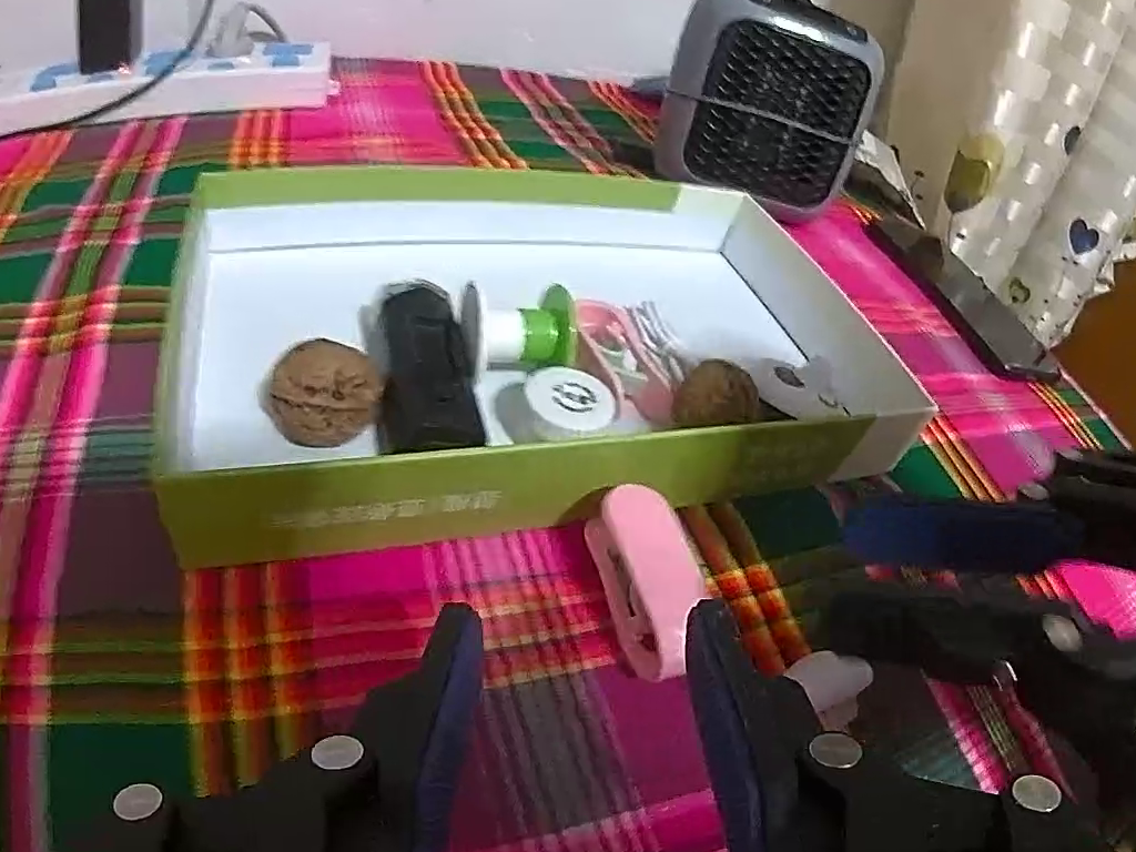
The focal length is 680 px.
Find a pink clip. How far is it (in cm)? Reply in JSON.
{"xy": [646, 581], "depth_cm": 15.7}
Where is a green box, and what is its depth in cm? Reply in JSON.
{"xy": [472, 504], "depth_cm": 16.5}
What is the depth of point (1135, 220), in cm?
68.9
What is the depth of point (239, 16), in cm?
34.0
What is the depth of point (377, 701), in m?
0.089
